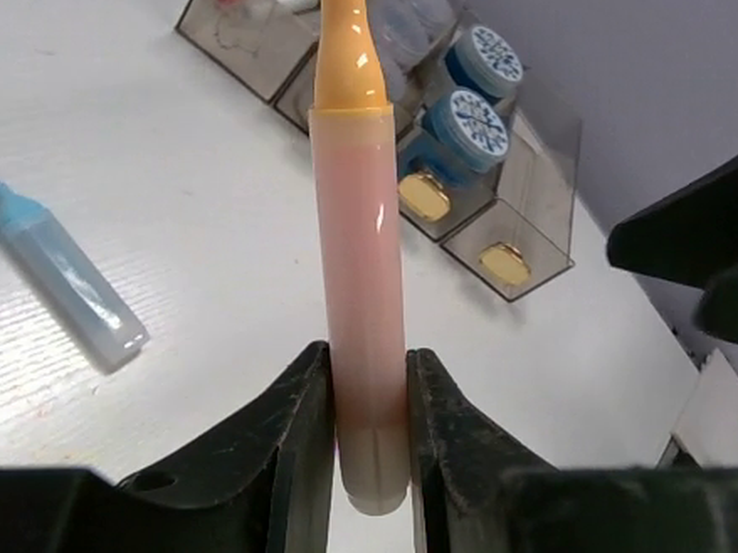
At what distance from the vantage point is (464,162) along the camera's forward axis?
1.529 feet

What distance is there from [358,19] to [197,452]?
0.243 feet

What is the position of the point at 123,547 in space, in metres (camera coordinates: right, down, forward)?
(-0.013, 0.015, 0.036)

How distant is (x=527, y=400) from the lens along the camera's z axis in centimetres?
47.7

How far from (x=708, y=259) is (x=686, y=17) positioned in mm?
537

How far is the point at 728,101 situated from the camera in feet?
2.069

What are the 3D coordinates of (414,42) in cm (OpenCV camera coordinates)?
(3.6, -18.5, 52.1)

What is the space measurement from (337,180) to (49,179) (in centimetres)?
26.6

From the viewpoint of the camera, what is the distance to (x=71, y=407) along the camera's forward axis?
286 millimetres

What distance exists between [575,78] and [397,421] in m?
0.695

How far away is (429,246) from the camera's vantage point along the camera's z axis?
1.621ft

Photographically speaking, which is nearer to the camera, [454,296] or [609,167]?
[454,296]

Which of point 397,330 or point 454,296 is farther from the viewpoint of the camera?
point 454,296

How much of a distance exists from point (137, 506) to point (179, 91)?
41.5 cm

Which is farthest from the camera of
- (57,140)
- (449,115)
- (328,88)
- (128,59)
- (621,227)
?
(449,115)

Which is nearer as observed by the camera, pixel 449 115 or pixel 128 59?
pixel 128 59

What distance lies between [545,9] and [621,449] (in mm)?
471

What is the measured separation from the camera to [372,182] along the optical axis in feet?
0.386

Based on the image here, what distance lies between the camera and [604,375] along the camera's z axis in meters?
0.557

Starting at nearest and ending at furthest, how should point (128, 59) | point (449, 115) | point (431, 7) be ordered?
point (128, 59), point (449, 115), point (431, 7)

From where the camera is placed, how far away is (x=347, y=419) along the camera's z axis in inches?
4.27

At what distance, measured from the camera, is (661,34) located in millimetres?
649

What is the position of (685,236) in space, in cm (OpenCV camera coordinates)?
(9.8, -1.3, 19.9)
